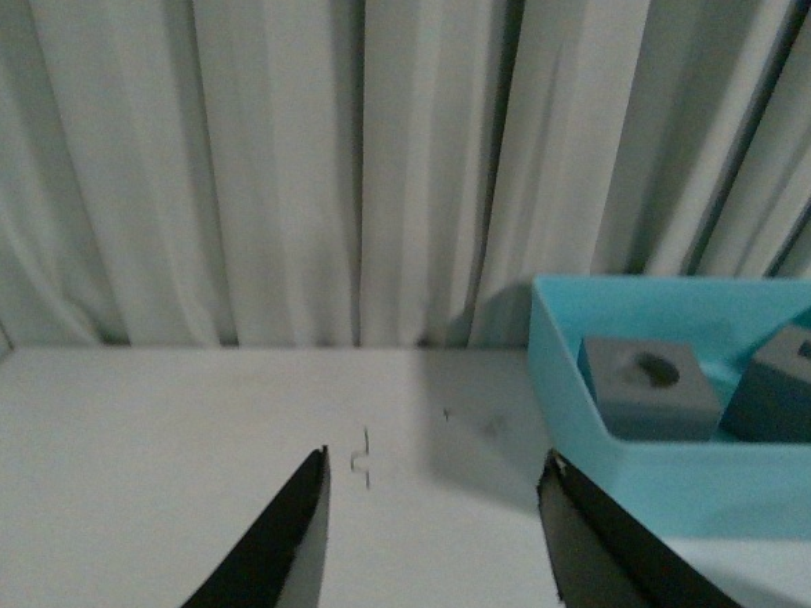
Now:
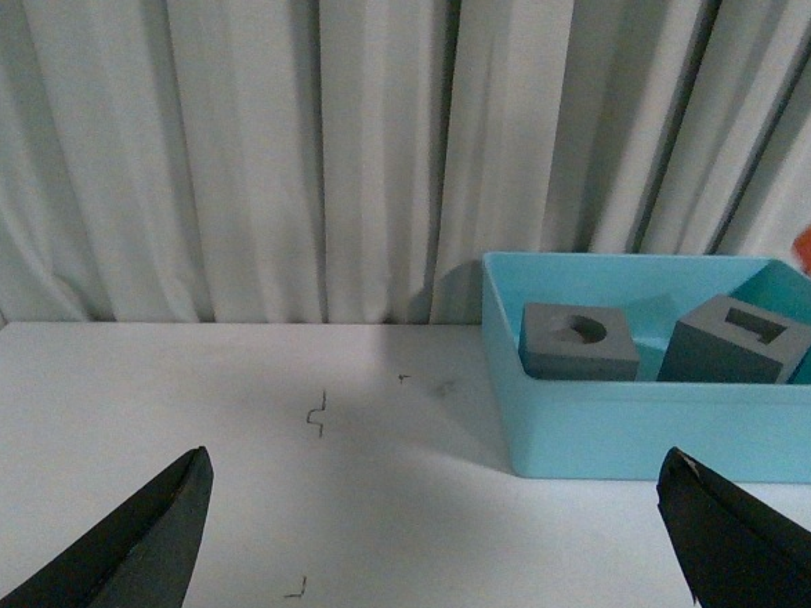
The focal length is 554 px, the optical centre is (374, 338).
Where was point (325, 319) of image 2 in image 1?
[357, 343]
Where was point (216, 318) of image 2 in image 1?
[239, 342]
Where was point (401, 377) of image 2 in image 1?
[446, 413]
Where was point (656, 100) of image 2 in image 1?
[732, 111]
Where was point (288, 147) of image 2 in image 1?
[324, 161]
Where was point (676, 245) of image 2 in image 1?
[738, 265]
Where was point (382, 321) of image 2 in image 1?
[417, 344]
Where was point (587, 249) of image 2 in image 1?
[643, 270]
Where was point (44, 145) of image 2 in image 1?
[53, 159]
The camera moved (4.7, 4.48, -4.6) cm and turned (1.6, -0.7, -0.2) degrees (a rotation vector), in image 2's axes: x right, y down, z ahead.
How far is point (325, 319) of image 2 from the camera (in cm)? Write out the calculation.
In image 1: (357, 343)
Lens distortion: small
Without the rotation = (357, 343) rotated by (-1.6, 0.7, 0.2) degrees = (364, 358)
Shift in x = 364 − 325 = 39 px
Pixels from centre = 364 − 374 = -10 px
Depth = (focal length × move right − pixels from centre × move ahead) ÷ shift = (554 × 4.7 − (-10) × (-4.6)) ÷ 39 = (2603.8 − 46) ÷ 39 = 2557.8 ÷ 39 = 65.6 cm
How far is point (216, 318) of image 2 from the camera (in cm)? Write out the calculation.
In image 1: (239, 342)
Lens distortion: small
Without the rotation = (239, 342) rotated by (-1.6, 0.7, 0.2) degrees = (246, 357)
Shift in y = 357 − 318 = 39 px
Pixels from centre = 357 − 338 = 19 px
Depth = (focal length × move down − pixels from centre × move ahead) ÷ shift = (554 × 4.48 − 19 × (-4.6)) ÷ 39 = (2481.92 − (-87.4)) ÷ 39 = 2569.32 ÷ 39 = 65.9 cm
